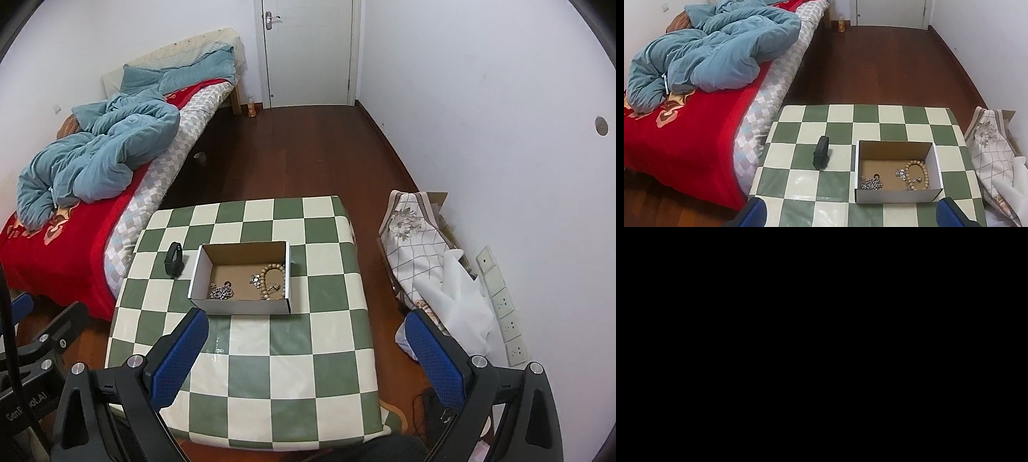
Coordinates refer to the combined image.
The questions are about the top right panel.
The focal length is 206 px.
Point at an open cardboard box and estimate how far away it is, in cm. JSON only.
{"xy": [898, 196], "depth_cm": 40.2}
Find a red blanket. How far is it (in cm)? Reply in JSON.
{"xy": [675, 135], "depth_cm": 51.2}
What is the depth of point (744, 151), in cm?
52.3
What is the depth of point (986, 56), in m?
1.105
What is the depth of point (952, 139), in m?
0.542
